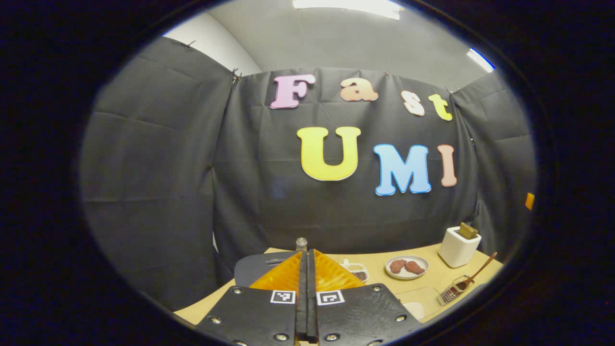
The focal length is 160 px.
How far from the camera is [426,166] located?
0.685 metres

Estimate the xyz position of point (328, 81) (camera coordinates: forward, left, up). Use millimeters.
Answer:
(870, -141, 717)

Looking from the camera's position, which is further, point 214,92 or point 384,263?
point 214,92

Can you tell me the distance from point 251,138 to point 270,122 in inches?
6.52

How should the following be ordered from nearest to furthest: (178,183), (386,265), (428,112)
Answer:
(386,265), (178,183), (428,112)

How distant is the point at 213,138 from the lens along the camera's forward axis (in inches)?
33.56

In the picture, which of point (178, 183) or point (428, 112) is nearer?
point (178, 183)

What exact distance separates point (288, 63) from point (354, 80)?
6.939ft

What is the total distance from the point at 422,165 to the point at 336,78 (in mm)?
851

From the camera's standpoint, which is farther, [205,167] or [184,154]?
[205,167]

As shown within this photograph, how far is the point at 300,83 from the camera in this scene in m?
0.884

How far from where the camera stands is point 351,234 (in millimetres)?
715

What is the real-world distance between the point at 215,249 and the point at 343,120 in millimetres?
1261

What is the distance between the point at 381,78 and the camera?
0.817 m

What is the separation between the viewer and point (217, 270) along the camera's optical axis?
0.711m

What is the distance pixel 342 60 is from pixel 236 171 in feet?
8.053

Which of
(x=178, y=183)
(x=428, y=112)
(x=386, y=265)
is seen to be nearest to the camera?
(x=386, y=265)

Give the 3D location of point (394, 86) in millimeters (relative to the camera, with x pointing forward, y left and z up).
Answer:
(794, -615, 705)

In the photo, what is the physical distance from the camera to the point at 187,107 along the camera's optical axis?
0.603 metres

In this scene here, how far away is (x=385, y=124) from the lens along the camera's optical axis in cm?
76.7

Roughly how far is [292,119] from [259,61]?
2.451 meters

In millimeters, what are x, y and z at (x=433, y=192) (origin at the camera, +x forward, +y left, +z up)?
(657, -724, -124)

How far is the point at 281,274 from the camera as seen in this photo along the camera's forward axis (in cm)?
8.5
